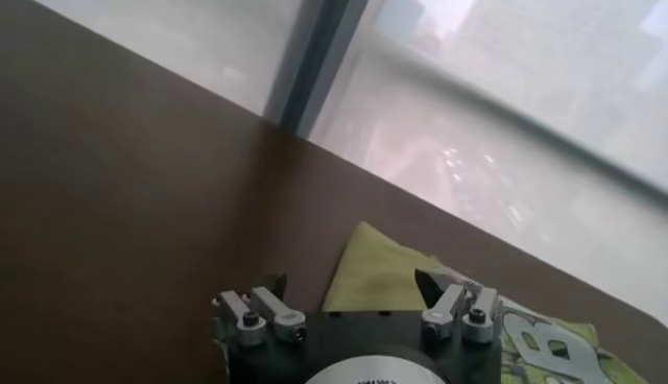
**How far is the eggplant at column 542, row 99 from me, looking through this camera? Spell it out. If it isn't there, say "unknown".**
unknown

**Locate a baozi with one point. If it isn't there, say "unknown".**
unknown

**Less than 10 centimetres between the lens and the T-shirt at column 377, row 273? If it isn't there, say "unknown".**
no

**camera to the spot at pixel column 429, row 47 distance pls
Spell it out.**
sixty centimetres

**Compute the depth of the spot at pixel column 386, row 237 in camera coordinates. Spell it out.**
thirty-seven centimetres

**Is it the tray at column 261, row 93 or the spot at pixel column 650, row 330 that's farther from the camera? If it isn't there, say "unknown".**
unknown

